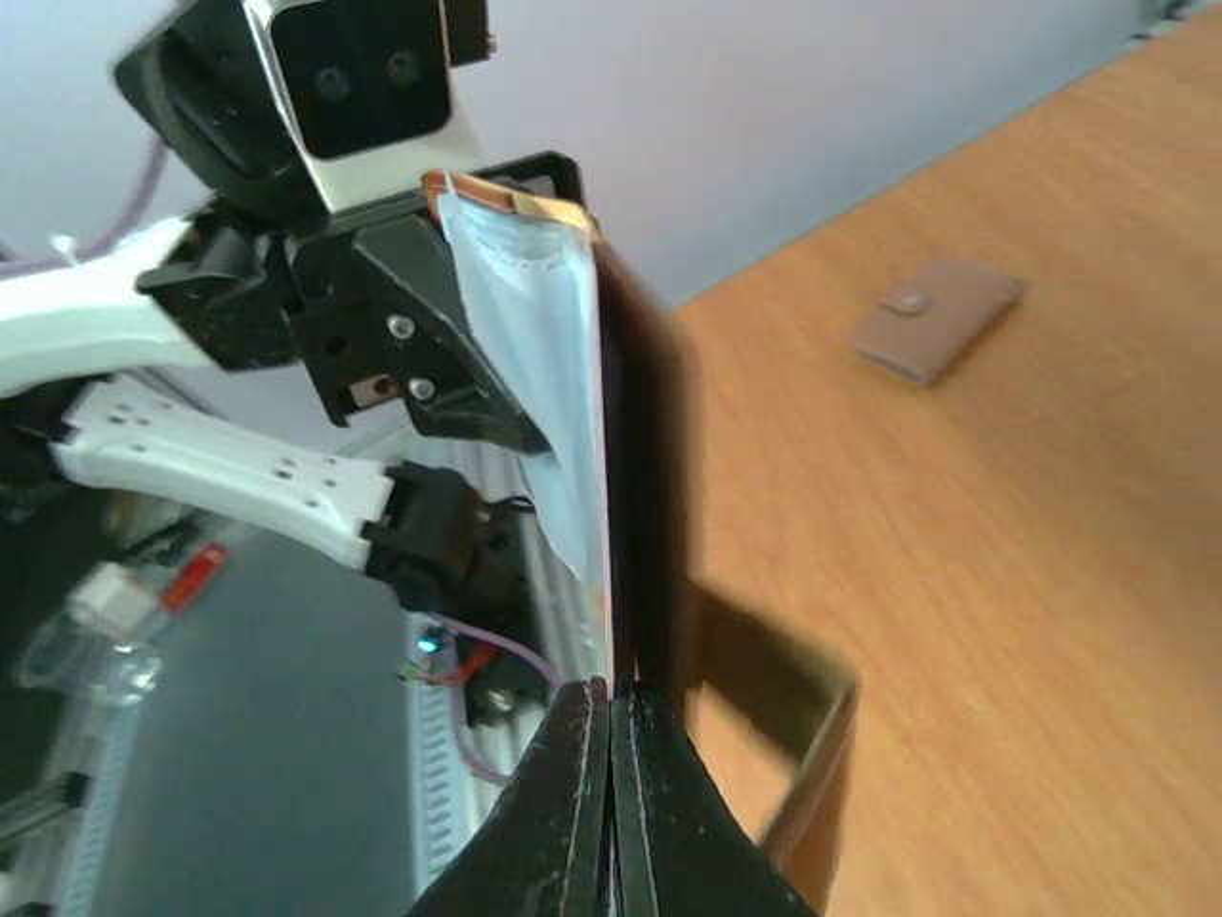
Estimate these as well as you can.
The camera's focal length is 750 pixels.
- the card holder seen at (923, 325) longest dimension: 11.5 centimetres
- estimated depth of the card holder seen at (923, 325): 55.8 centimetres
